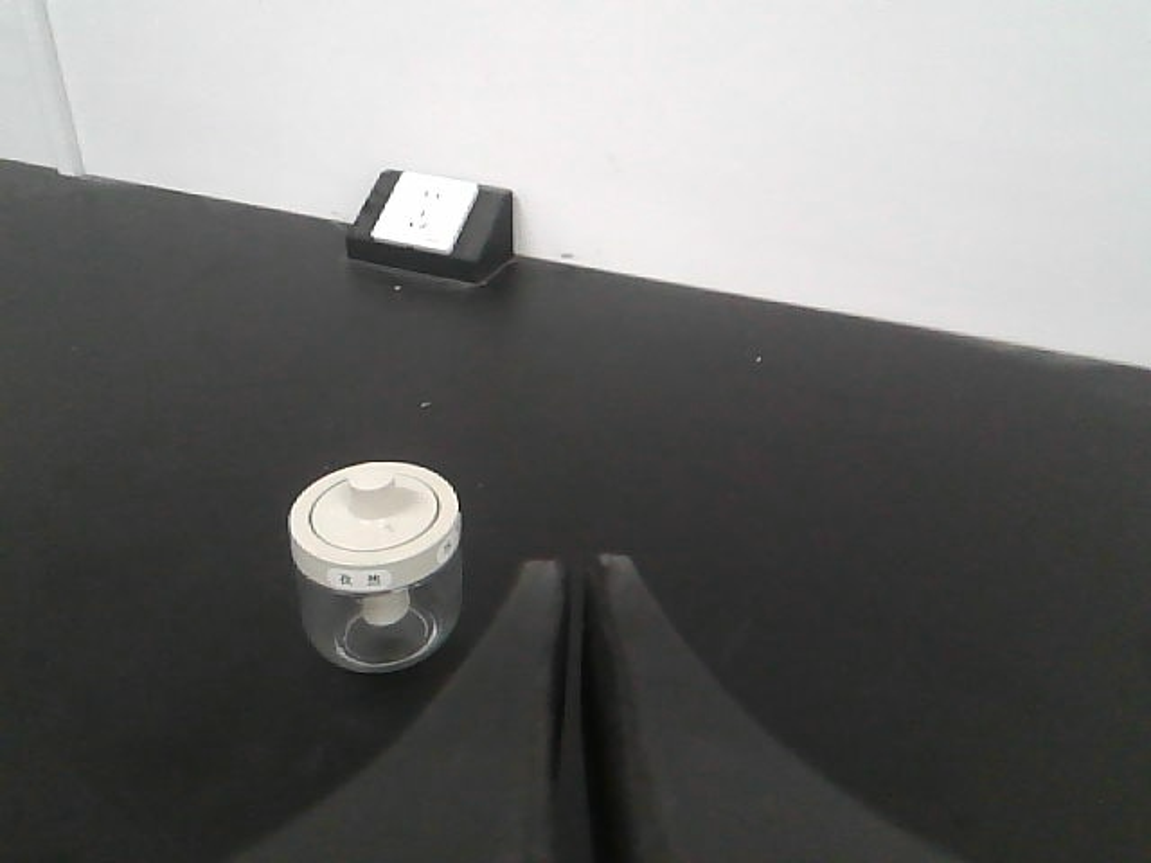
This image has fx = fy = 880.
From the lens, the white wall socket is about 88.8 centimetres away.
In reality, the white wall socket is 8.7 centimetres wide.
